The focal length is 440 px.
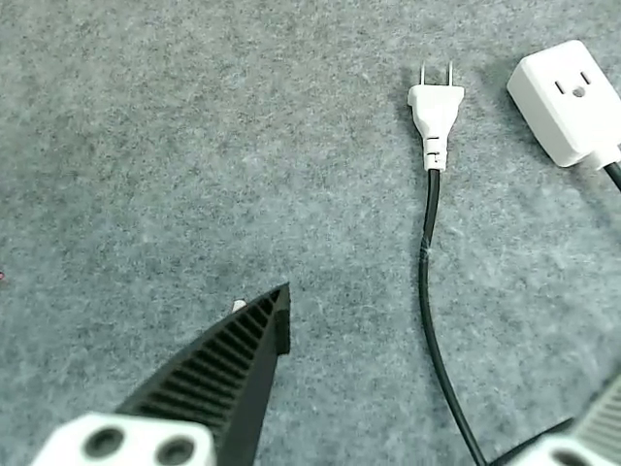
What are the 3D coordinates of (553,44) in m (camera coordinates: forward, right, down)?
(0.212, 0.118, -0.091)

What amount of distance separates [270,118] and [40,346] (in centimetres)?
14.3

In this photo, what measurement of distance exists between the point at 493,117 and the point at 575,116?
34mm

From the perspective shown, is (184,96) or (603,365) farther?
(184,96)

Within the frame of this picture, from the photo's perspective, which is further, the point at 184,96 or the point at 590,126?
the point at 184,96

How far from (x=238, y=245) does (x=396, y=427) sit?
99mm

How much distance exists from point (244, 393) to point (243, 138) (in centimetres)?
14.2

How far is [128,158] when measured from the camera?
0.208 metres

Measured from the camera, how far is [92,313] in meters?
0.190

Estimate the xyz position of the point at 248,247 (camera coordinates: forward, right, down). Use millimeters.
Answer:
(194, -27, 6)

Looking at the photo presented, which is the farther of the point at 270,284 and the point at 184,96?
the point at 184,96

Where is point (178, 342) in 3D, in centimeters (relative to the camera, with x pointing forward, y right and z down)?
(18.5, -5.6, 4.6)

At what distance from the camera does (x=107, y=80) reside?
0.721 ft

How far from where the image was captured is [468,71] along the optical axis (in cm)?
21.1

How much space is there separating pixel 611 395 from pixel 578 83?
0.149 metres

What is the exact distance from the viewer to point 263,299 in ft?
0.386

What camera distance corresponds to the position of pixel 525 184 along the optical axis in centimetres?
19.4

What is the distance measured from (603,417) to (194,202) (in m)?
0.169

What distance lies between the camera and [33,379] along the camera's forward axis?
7.26 inches

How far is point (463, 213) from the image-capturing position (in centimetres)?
19.3

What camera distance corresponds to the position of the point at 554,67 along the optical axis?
0.186 metres
